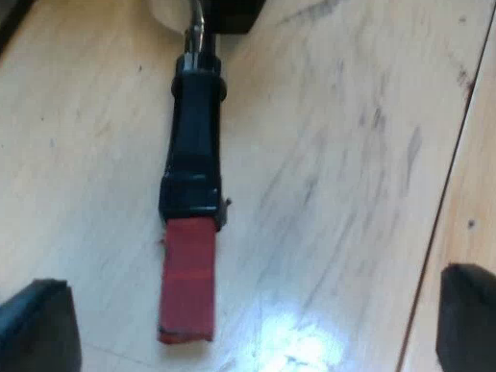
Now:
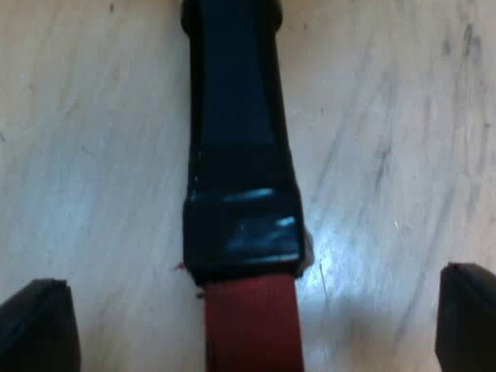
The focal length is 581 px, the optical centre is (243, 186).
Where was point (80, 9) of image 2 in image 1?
[119, 67]
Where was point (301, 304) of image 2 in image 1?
[242, 274]
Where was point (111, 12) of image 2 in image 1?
[139, 72]
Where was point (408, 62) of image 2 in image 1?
[335, 126]
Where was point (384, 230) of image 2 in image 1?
[306, 232]
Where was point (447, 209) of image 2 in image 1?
[350, 223]
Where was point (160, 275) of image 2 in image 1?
[147, 244]
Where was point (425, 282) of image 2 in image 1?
[329, 269]
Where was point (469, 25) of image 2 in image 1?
[378, 109]
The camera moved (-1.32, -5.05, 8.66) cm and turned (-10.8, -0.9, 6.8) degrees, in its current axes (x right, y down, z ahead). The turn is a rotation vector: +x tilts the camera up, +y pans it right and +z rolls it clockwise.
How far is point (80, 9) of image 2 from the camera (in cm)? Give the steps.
Match in image 1: (119, 67)
Lens distortion: small
With the camera's turn undone = (119, 67) rotated by (10.8, 0.9, -6.8) degrees = (101, -36)
Shift in y = -36 - 9 = -45 px
Pixels from centre = -36 - 186 = -222 px
Depth = (focal length * move down - pixels from centre * move ahead) / shift = (581 * (-5.05) - (-222) * 8.66) / (-45) = (-2934.05 - (-1922.52)) / (-45) = -1011.53 / (-45) = 22.5 cm
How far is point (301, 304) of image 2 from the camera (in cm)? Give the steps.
Match in image 1: (242, 274)
Lens distortion: small
With the camera's turn undone = (242, 274) rotated by (10.8, 0.9, -6.8) degrees = (255, 163)
Shift in y = 163 - 304 = -141 px
Pixels from centre = 163 - 186 = -23 px
Depth = (focal length * move down - pixels from centre * move ahead) / shift = (581 * (-5.05) - (-23) * 8.66) / (-141) = (-2934.05 - (-199.18)) / (-141) = -2734.87 / (-141) = 19.4 cm
